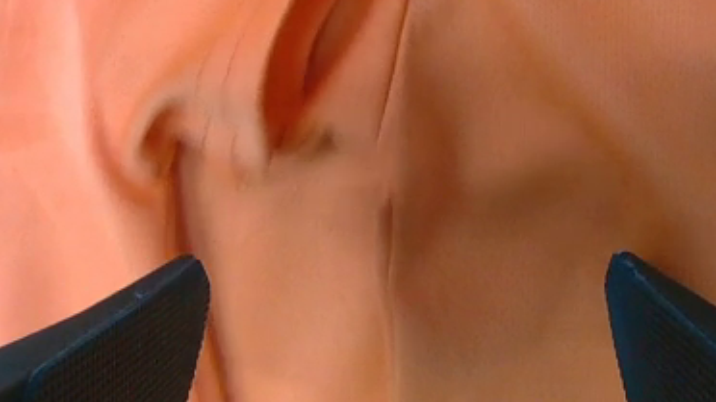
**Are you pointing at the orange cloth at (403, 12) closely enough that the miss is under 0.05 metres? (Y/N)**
Y

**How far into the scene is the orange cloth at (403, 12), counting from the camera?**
0.155 metres

